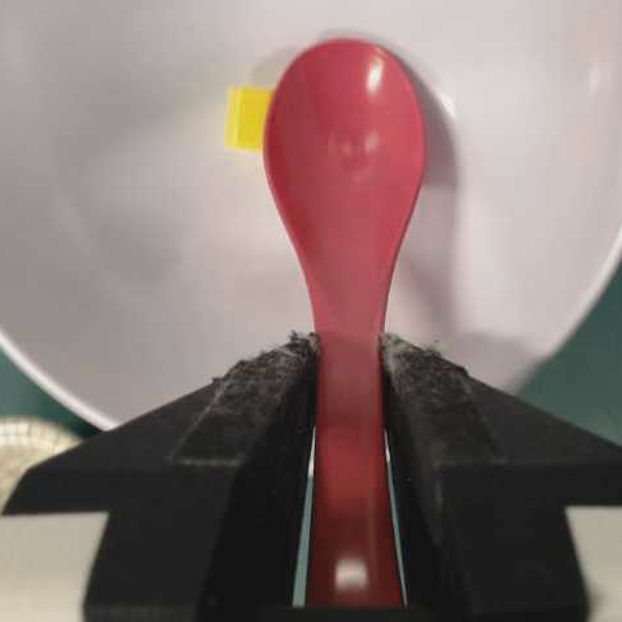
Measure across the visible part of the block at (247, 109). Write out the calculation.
Physical size ≈ 1.7 cm
Edges: (241, 149), (251, 85)
Size in the image = √((251 - 241)² + (149 - 85)²) = 65 px
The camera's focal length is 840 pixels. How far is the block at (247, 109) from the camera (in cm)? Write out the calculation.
Distance = focal length · physical size / size in the image = 840 · 1.7 / 65 = 22.0 cm
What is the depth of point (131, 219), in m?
0.224
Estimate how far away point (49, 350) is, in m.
0.196
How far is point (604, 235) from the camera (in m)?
0.168
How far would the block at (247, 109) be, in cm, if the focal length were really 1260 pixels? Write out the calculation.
Distance = focal length · physical size / size in the image = 1260 · 1.7 / 65 = 33.0 cm
